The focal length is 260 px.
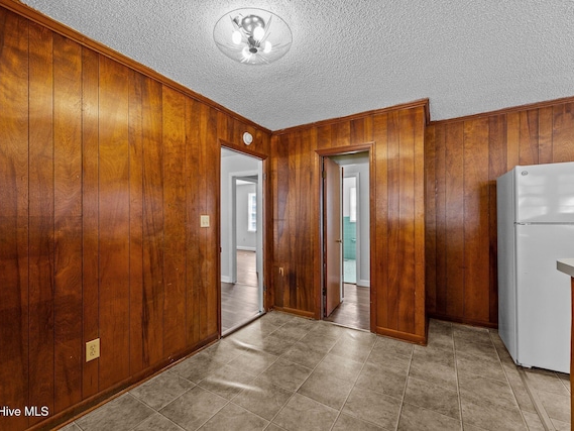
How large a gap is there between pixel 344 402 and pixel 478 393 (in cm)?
100

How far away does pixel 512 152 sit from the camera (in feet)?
9.72

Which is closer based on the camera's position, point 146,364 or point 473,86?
point 146,364

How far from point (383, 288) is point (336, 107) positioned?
2.02 meters

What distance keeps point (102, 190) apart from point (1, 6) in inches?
41.9

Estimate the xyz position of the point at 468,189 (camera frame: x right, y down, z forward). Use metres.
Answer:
(2.16, -0.31, 3.17)

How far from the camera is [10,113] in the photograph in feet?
4.53

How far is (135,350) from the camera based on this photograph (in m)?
1.97

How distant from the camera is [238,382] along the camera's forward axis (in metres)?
2.03

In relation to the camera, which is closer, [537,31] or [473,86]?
[537,31]

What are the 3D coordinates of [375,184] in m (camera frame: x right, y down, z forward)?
(0.98, -0.35, 2.92)

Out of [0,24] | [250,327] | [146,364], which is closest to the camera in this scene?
[0,24]

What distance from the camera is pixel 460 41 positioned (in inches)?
70.0

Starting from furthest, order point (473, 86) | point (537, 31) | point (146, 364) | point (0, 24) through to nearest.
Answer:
1. point (473, 86)
2. point (146, 364)
3. point (537, 31)
4. point (0, 24)

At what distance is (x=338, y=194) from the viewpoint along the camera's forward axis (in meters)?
3.92

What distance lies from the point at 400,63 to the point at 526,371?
2.69m

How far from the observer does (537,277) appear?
2.22 metres

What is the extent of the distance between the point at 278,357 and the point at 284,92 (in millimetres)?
2480

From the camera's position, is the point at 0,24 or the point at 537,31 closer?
the point at 0,24

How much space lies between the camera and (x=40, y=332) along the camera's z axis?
148 cm

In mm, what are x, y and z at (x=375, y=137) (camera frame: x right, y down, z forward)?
(979, -861, 2920)

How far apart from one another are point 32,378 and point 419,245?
10.3ft

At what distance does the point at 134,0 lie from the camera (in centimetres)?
139
